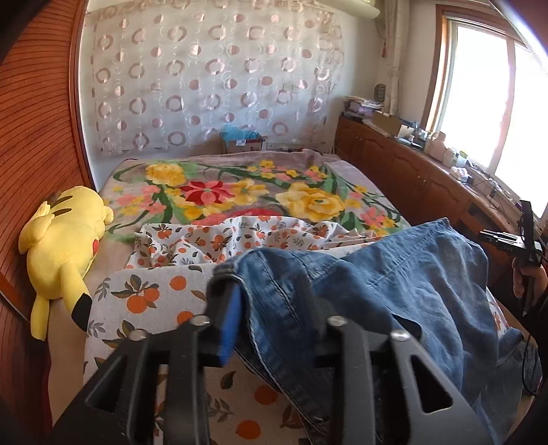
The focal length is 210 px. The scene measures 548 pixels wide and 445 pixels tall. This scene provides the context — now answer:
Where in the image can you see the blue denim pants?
(394,294)

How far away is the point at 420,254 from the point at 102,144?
207.5cm

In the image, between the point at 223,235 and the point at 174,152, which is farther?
the point at 174,152

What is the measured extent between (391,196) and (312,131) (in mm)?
943

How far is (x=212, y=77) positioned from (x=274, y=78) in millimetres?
505

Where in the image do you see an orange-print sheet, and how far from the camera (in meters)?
[212,240], 0.563 meters

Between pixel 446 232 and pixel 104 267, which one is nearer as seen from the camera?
pixel 446 232

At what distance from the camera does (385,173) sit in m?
1.47

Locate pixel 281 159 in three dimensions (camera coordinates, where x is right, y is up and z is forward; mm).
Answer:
(73, 397, 1139)

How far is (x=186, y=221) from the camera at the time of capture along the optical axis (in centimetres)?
65.9

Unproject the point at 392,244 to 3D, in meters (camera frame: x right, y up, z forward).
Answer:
(0.188, -0.022, 0.282)

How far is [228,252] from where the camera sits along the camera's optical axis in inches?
22.29

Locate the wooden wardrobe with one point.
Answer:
(38, 137)

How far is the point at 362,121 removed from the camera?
5.164ft

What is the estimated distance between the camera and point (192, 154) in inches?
64.75

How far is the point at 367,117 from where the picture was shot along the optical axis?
155.6 centimetres

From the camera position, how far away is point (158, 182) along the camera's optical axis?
80.3 centimetres

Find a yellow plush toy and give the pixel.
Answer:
[65,246]

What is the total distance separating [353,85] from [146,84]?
1.87 m

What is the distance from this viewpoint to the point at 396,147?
51.17 inches

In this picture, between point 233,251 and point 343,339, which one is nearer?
point 343,339
